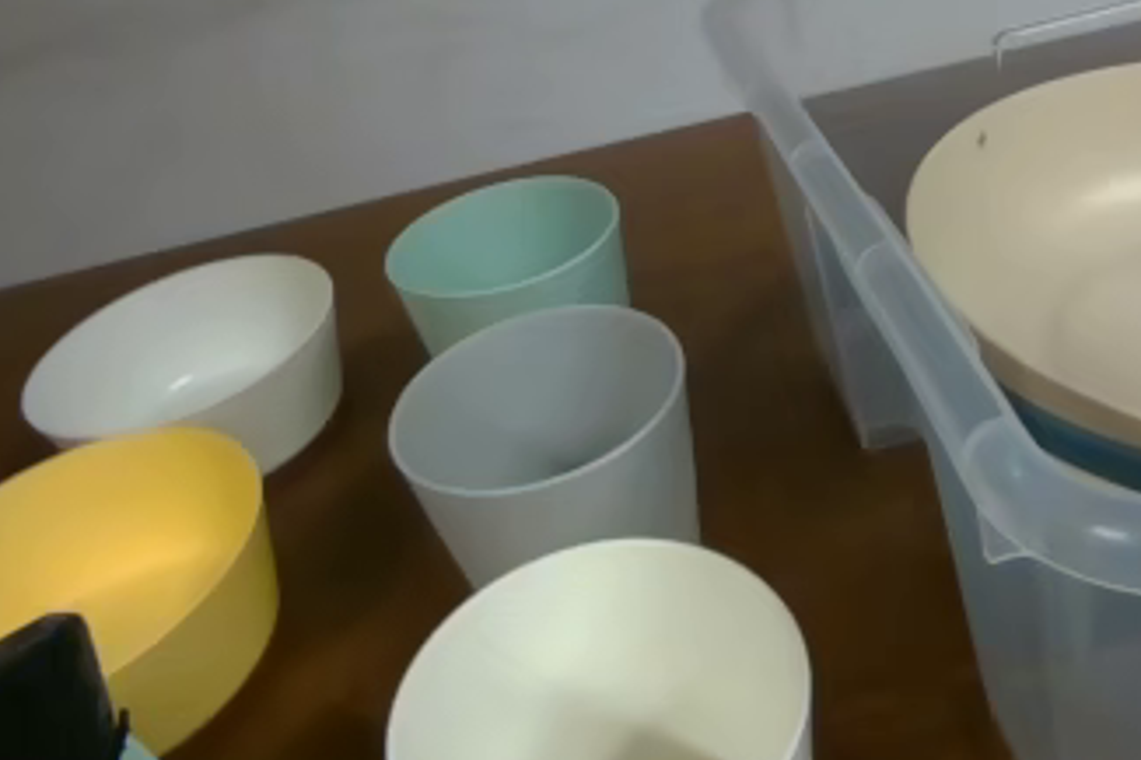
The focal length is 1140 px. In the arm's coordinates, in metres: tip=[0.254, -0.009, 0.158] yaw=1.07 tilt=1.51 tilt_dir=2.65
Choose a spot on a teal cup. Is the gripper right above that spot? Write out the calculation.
Teal cup: pixel (509, 250)
Where the gripper would land: below the image
Offset right in the image ≈ -0.076 m
Offset up in the image ≈ 0.284 m
Image right, in the arm's axes = (cos(yaw), sin(yaw)) = (cos(1.07), sin(1.07)) = (0.480, 0.877)
Image up, in the arm's axes = (-sin(yaw), cos(yaw)) = (-0.877, 0.480)
Move = offset right × image right + offset up × image up = -0.076 × (0.480, 0.877) + 0.284 × (-0.877, 0.480) = (-0.286, 0.070) m
New position = tip + move = (0.254, -0.009) + (-0.286, 0.070) = (-0.032, 0.061) m
Length of the move = √((-0.286)² + 0.070²) = 0.294 m
Lined up (within 0.02 m)? 0.294 ≥ 0.02, so no
